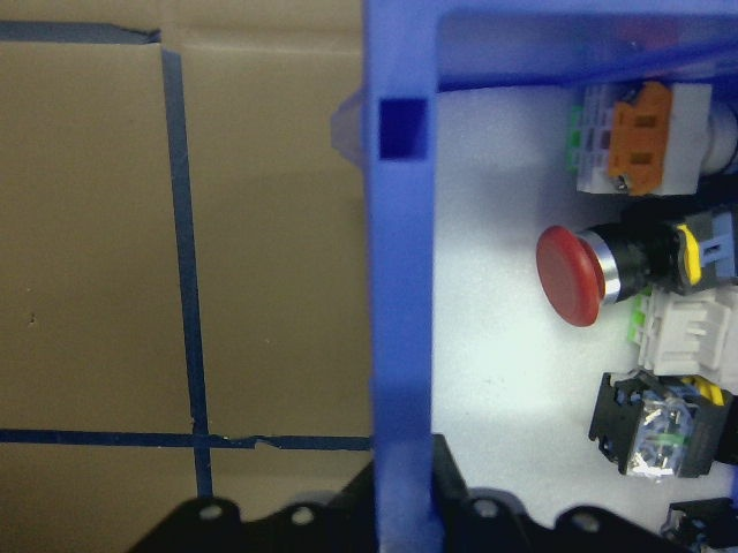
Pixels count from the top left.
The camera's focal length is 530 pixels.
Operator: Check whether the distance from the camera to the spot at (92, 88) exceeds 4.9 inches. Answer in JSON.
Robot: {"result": true}
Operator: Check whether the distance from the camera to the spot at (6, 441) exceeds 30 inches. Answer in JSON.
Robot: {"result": false}
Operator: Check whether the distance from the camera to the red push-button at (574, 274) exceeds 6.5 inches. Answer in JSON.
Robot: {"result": true}
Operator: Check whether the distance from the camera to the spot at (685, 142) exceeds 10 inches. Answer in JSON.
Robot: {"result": false}
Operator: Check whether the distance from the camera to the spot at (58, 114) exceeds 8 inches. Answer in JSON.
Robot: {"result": true}
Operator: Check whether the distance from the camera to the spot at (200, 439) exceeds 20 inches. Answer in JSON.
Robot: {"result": false}
